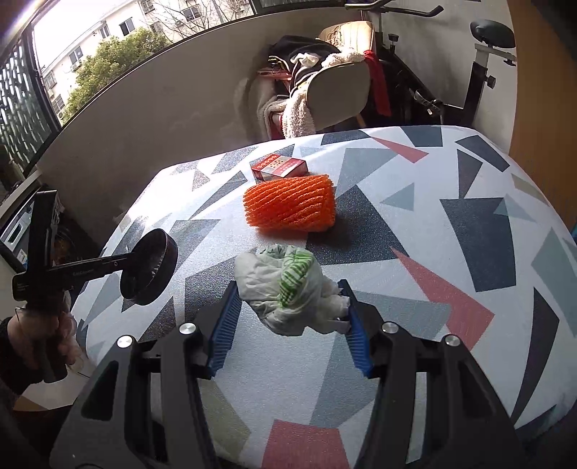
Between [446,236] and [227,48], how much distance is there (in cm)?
127.0

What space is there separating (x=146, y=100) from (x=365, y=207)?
1.208m

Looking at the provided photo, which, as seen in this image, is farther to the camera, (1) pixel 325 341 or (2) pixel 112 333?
(2) pixel 112 333

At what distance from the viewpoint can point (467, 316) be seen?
0.145 metres

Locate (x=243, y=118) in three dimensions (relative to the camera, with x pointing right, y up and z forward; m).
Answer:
(-0.258, 0.651, 1.142)

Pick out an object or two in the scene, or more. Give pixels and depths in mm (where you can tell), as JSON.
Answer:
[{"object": "red box", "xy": [280, 167], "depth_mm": 368}, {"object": "desk", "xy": [451, 217], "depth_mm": 225}, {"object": "crumpled white-and-green wrapper", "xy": [274, 285], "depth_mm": 105}, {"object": "orange foam net sleeve", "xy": [289, 207]}]

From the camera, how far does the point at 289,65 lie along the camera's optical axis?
2.641 feet

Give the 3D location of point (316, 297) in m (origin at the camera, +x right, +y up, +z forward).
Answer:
(0.013, -0.031, 0.101)

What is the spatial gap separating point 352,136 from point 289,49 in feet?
2.475

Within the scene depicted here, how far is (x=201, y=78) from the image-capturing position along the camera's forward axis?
2.961 feet

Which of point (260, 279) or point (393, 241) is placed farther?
point (393, 241)

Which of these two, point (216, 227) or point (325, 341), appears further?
point (216, 227)

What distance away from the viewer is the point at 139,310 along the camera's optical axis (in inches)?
10.43

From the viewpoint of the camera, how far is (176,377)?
4.9cm

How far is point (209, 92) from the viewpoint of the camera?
0.971 meters

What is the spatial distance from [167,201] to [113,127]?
0.891 meters

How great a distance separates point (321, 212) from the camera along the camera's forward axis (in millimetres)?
252

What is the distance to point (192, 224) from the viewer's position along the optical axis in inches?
14.71
